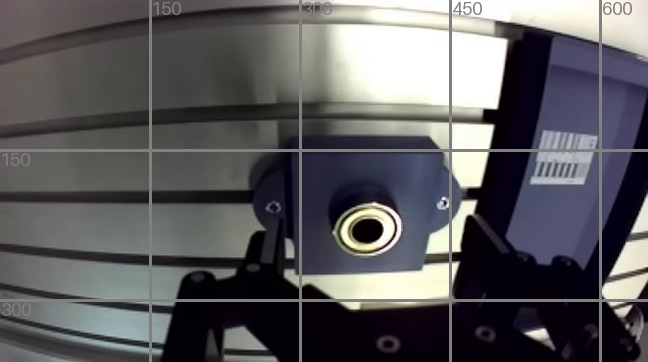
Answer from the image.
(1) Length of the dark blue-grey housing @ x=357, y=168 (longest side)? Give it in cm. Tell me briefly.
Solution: 11.7 centimetres, roughly.
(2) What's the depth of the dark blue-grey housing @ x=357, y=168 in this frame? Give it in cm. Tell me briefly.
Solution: Somewhere near 17.5 centimetres.
